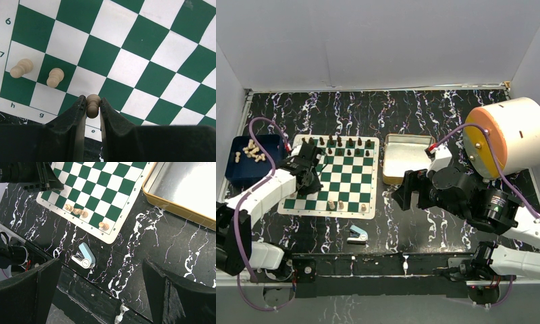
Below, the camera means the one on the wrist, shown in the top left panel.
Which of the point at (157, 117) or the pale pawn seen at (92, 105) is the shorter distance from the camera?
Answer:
The pale pawn seen at (92, 105) is the nearer one.
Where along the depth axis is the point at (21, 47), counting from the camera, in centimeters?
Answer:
I'd estimate 14.8 centimeters.
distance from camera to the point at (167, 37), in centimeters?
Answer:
16.1 centimeters from the camera.
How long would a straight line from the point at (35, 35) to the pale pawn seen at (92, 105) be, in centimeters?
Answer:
Best guess: 9.4 centimeters.
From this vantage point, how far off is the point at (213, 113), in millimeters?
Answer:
It's roughly 209 millimeters from the lens.
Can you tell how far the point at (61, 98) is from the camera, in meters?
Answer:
The camera is 0.177 meters from the point at (61, 98).
